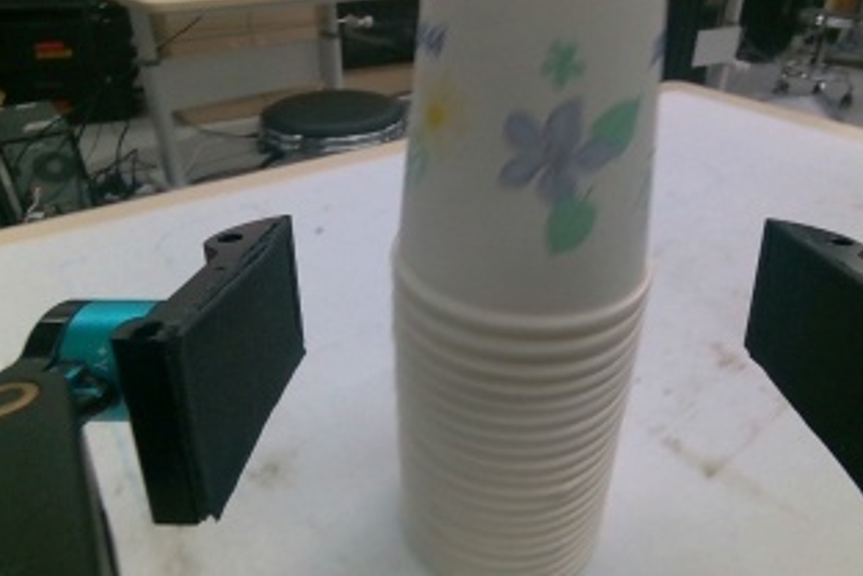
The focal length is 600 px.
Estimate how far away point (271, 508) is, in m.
0.215
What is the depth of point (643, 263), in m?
0.150
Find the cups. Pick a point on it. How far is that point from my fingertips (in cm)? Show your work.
Where the fingertips would meet: pixel (526, 277), depth ~ 11.2 cm
Cups: pixel (528, 257), depth ~ 13.4 cm
Ahead = object depth - fingertip depth = 13.4 - 11.2 = 2.2 cm
Right of the fingertips ~ 0.2 cm
Down from the fingertips ~ -0.3 cm
Straight-line distance = sqrt(ahead**2 + right**2 + down**2) = sqrt(2.2**2 + 0.2**2 + (-0.3)**2) = 2.2 cm
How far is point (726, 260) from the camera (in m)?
0.377
